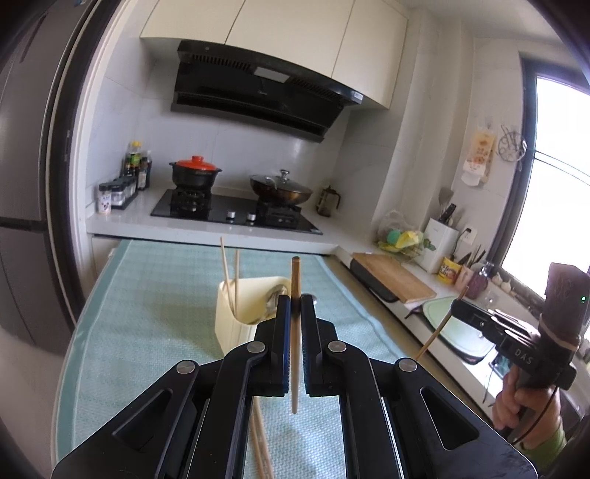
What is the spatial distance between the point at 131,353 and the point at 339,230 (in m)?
1.096

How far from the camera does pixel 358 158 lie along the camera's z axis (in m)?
1.249

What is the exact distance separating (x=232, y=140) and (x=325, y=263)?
0.860m

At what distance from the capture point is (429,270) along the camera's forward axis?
982 mm

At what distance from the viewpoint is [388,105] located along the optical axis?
0.988 metres

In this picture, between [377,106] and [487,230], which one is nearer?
[487,230]

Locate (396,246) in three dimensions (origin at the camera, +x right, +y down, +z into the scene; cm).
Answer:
(50.1, 1.3, 102.4)

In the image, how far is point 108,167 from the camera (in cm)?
68.7

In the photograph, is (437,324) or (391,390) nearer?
(391,390)

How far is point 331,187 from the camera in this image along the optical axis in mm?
1479

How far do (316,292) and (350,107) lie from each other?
1.212 meters

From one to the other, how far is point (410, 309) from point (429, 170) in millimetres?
780

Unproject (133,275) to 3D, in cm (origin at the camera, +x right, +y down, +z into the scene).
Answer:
(-43.7, 8.7, 50.9)

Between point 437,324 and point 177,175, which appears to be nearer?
point 437,324

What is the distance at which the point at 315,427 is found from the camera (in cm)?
29.8

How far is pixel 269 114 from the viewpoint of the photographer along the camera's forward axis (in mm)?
1091

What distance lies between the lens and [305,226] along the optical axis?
3.644 ft
